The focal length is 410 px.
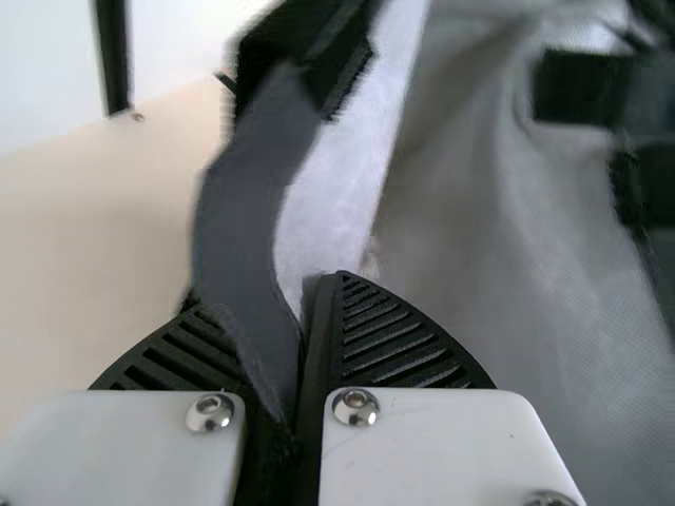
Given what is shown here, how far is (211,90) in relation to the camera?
2.203ft

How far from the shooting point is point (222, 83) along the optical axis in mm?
686

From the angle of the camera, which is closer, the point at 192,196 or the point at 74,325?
the point at 74,325

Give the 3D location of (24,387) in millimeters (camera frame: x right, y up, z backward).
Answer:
(-312, -140, -405)

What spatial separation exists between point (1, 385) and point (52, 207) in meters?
0.208

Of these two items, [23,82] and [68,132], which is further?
[68,132]

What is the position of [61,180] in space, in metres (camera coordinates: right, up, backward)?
(-0.348, 0.083, -0.513)

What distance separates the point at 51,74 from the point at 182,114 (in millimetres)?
189

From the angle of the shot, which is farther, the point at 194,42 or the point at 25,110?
the point at 194,42

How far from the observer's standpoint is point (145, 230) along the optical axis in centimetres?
52.4

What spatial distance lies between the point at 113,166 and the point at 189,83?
19.7 centimetres

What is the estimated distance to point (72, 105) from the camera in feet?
1.696

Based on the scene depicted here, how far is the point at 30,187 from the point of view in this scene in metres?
0.496

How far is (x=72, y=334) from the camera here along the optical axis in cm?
44.1

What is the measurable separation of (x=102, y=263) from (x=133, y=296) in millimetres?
56

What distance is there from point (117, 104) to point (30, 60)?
0.139 metres

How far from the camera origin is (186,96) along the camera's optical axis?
64.7 centimetres

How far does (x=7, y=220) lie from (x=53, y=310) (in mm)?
124

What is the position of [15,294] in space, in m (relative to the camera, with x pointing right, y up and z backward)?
(-0.347, -0.052, -0.439)

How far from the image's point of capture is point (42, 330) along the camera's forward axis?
1.420 feet

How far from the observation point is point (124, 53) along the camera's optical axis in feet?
1.689
